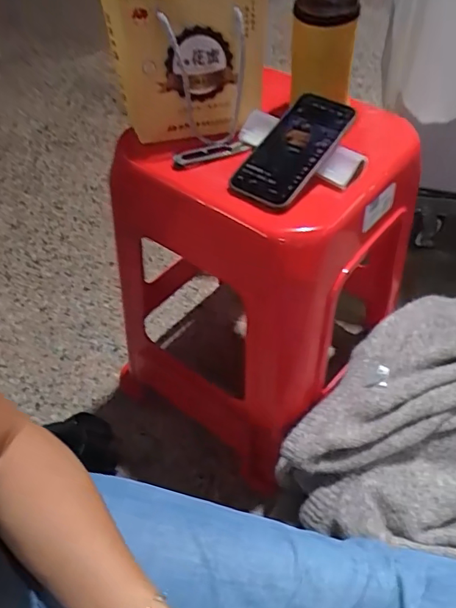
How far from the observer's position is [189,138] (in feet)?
1.919

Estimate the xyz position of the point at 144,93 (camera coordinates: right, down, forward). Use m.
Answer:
(-0.086, -0.219, 0.544)

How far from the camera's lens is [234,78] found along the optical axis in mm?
546

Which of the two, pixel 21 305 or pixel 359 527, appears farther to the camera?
pixel 21 305

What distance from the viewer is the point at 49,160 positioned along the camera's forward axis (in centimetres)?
134.1

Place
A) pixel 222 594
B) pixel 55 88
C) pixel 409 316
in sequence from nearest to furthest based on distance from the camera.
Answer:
pixel 222 594, pixel 409 316, pixel 55 88

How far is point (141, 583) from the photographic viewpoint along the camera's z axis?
33.6 centimetres

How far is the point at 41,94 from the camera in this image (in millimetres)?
1525

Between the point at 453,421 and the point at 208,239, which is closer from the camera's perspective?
the point at 208,239

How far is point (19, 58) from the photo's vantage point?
5.307ft

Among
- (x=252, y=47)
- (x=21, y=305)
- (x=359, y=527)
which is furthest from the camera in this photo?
(x=21, y=305)

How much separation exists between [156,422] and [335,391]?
346 mm

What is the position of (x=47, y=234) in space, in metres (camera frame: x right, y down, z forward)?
(-0.414, -0.155, 1.177)

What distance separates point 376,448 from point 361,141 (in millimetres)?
382

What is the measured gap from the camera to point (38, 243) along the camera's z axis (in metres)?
1.156

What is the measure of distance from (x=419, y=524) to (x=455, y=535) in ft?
0.167

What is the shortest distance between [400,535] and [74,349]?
684 millimetres

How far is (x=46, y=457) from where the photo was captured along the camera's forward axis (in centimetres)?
36.6

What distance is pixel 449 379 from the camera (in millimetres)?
632

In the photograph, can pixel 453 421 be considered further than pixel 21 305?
No

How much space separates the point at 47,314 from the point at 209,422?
1.569ft

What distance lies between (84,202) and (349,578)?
1.054 metres

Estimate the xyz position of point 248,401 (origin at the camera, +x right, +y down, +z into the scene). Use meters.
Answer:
(0.030, 0.141, 0.682)
